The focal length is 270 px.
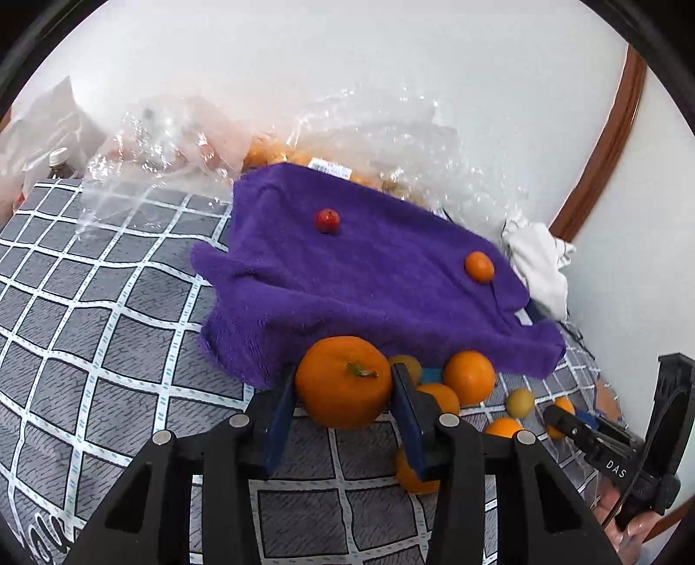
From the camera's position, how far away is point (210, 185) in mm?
216

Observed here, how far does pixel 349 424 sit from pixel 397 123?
429 mm

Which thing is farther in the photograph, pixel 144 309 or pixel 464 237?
pixel 464 237

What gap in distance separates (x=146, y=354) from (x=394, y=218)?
29.2 cm

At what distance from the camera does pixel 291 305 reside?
0.122m

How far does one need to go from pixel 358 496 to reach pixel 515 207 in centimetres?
65.7

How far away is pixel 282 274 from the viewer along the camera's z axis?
14.0 centimetres

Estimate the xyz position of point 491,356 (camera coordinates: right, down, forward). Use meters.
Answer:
(0.119, 0.043, 0.187)

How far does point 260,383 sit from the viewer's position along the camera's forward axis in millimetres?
125

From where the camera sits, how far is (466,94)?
0.332 meters

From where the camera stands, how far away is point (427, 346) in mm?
161

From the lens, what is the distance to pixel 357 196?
291 millimetres

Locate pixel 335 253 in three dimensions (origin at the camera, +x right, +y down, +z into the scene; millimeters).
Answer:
(-7, -42, 228)

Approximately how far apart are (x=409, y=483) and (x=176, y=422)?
0.113 meters

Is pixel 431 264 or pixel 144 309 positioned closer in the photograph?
pixel 144 309

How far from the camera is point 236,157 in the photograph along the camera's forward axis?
24.3 cm

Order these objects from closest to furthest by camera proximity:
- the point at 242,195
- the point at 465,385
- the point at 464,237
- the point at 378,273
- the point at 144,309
the point at 144,309 < the point at 465,385 < the point at 242,195 < the point at 378,273 < the point at 464,237

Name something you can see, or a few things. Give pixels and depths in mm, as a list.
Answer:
- purple towel (369, 278): 222 mm
- stemmed orange (343, 381): 98 mm
